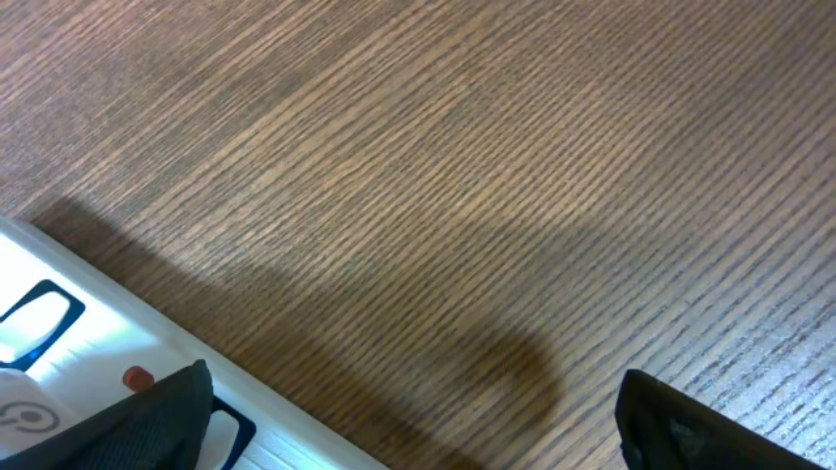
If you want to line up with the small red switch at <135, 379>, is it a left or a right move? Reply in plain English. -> In the photo, the small red switch at <135, 379> is found to the left of the gripper.
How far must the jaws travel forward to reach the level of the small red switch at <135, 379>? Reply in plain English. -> The approach depth from the fingertips to the small red switch at <135, 379> is about 0.3 inches.
